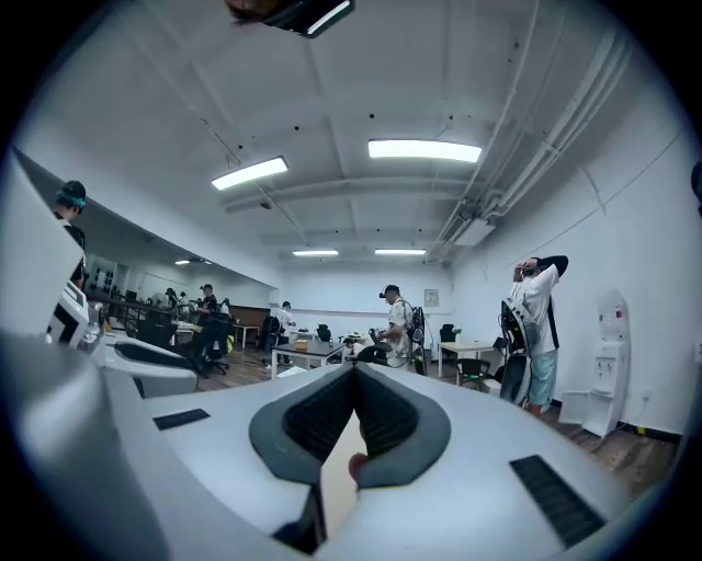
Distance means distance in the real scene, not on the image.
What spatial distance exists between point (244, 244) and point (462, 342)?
18.606 ft

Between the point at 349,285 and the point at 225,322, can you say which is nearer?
the point at 225,322

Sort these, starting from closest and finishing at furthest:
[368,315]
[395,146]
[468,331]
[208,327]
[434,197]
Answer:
[395,146]
[208,327]
[434,197]
[468,331]
[368,315]

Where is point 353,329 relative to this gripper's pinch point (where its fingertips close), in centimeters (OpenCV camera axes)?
(-3.0, 140.1, 493.9)

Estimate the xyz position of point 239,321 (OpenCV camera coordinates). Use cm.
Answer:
(-401.3, 135.8, 501.8)

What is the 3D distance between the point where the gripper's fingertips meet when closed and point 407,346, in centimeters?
190.7

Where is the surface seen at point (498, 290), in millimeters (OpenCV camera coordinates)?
(2805, 161, 2644)

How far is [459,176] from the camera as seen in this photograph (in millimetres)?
2286

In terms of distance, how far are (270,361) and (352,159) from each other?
15.342ft

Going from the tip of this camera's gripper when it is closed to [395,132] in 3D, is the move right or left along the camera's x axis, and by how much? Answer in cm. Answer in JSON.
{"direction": "right", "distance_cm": 58.7}

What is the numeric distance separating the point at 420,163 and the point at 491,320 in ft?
10.65

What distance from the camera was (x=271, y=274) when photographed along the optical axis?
16.238ft

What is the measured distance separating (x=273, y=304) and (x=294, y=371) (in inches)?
184.99

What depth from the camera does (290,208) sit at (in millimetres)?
3456

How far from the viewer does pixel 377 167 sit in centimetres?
244.4

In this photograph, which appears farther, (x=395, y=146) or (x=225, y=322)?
(x=225, y=322)

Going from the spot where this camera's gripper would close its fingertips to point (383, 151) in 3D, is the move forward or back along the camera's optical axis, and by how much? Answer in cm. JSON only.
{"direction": "forward", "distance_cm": 135.3}

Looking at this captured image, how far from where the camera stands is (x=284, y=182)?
2770mm

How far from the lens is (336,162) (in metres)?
2.42

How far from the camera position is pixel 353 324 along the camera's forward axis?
16.639ft

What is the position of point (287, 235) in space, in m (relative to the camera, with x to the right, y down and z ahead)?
(-1.905, -1.357, 4.425)

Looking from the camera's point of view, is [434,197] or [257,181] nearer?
[257,181]

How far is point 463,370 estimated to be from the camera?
2.03 meters

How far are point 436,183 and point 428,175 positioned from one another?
21.3cm

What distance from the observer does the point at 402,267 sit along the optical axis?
524.1 centimetres

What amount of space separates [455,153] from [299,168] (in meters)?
2.44

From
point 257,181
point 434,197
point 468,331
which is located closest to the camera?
point 257,181
